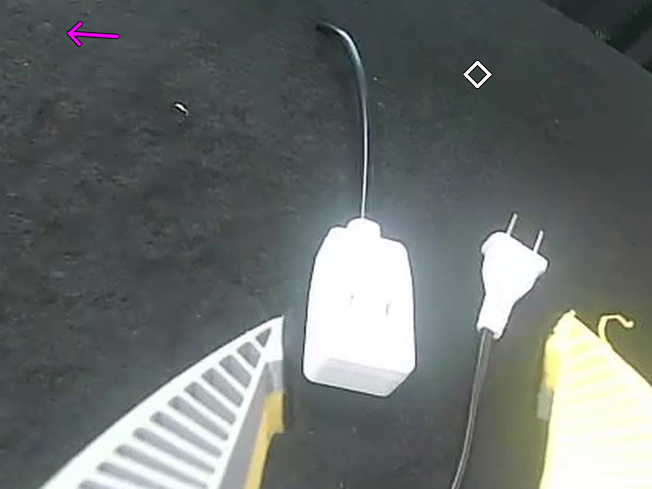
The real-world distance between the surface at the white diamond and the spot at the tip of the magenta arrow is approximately 7.3 in.
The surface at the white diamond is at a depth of 13.3 in.
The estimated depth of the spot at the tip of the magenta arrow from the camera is 10.4 in.
